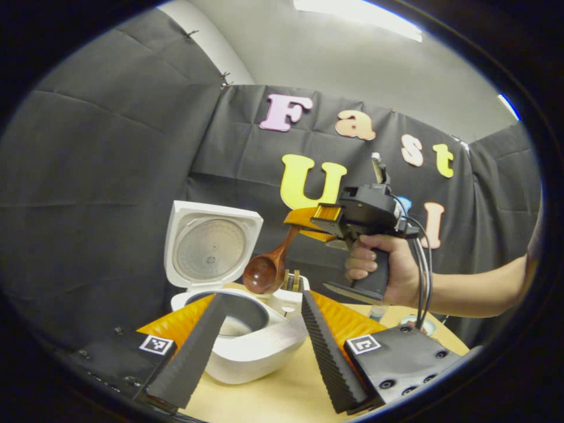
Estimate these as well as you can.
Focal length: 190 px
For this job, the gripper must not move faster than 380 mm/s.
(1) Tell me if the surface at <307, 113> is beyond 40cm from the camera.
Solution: Yes
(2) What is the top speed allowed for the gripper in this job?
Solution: The gripper may move at up to 380 mm/s.
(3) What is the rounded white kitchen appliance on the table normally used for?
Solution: Cooking rice
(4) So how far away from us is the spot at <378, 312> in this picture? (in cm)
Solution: 55.4cm
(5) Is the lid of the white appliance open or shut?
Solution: The lid is open.
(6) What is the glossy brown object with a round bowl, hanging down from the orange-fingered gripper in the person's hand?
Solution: It is a wooden ladle or large spoon.
